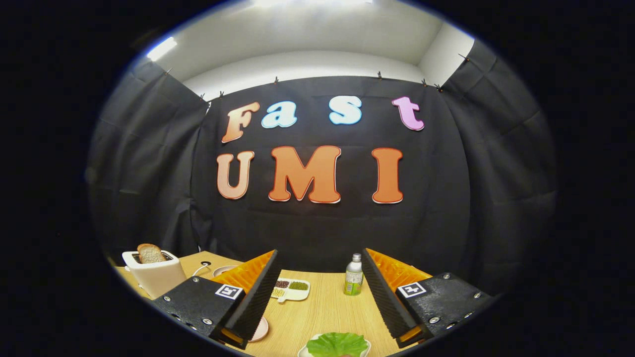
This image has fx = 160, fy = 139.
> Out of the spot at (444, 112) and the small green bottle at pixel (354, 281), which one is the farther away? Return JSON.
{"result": "spot at (444, 112)"}
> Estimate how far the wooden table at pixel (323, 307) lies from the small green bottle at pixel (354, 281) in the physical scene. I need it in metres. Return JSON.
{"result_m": 0.142}
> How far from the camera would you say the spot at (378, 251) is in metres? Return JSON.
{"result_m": 0.729}
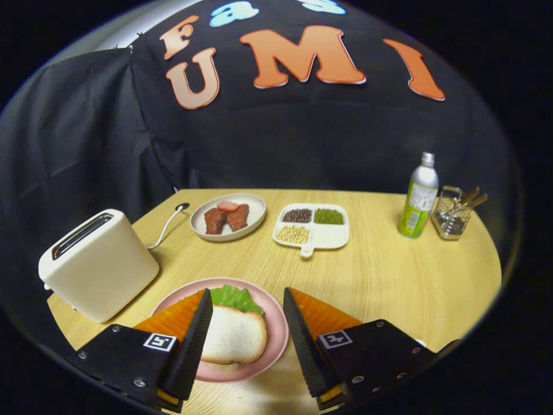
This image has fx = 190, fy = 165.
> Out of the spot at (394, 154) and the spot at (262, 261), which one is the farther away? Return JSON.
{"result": "spot at (394, 154)"}
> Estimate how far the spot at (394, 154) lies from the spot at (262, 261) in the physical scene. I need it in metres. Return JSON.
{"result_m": 0.552}
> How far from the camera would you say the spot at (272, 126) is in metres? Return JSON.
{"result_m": 0.625}
